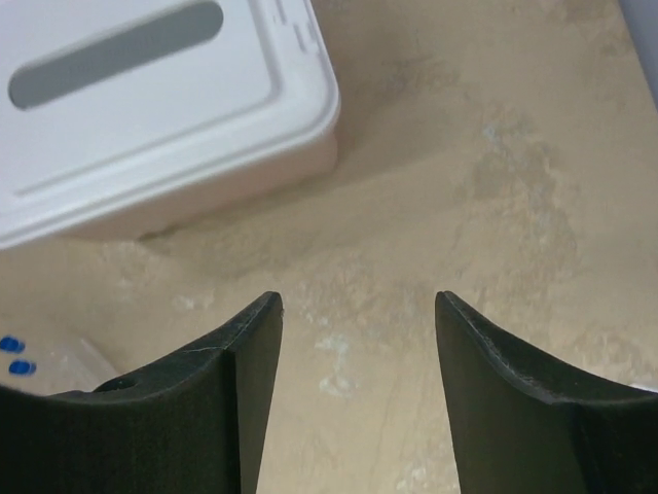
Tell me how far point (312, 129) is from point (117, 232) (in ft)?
0.73

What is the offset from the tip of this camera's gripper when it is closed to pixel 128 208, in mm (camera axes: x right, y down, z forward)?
(-154, -45, 183)

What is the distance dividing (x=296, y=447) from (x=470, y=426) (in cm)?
35.8

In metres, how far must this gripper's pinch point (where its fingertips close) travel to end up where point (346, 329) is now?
0.28

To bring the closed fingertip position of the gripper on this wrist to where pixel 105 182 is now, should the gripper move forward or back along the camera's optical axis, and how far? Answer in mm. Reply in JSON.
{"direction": "forward", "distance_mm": 171}

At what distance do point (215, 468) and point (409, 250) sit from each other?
35.7 centimetres

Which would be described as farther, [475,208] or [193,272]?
[193,272]

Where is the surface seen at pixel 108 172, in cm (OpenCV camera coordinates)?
(-15.2, -5.1, 32.0)

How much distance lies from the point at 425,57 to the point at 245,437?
436 millimetres

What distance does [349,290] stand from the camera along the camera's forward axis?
430 millimetres

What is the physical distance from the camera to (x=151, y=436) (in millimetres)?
59

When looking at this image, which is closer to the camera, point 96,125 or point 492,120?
point 96,125

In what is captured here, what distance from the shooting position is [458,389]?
110 mm

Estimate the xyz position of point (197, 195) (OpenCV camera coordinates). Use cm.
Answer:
(-10.7, -4.3, 37.8)

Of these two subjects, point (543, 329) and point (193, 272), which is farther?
point (193, 272)

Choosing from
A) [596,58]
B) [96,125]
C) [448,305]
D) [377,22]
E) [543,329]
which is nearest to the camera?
[448,305]

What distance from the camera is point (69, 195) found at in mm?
324

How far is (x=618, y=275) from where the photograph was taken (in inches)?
15.02

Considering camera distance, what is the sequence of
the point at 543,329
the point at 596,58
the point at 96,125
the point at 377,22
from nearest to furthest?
the point at 96,125
the point at 543,329
the point at 596,58
the point at 377,22

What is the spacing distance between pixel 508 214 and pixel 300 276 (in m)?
0.21

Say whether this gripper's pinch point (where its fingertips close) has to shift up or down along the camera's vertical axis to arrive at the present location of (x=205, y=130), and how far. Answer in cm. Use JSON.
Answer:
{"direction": "up", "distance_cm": 9.6}

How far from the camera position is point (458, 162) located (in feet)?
1.40

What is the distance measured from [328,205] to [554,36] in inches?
11.00

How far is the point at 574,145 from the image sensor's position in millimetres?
406

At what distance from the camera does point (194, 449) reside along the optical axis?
0.07m

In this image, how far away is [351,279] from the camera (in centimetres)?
43.1

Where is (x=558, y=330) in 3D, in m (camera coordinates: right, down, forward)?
(0.207, 0.076, 0.385)
